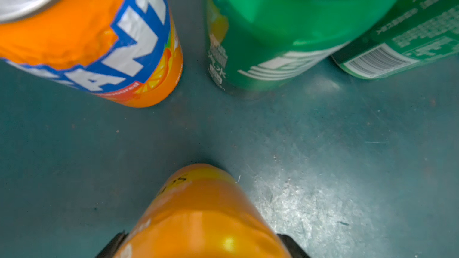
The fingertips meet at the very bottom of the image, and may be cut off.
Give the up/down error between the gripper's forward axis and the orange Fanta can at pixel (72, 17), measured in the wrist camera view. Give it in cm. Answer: up by 8.9
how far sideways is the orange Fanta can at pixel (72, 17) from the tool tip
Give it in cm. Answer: left by 3.4
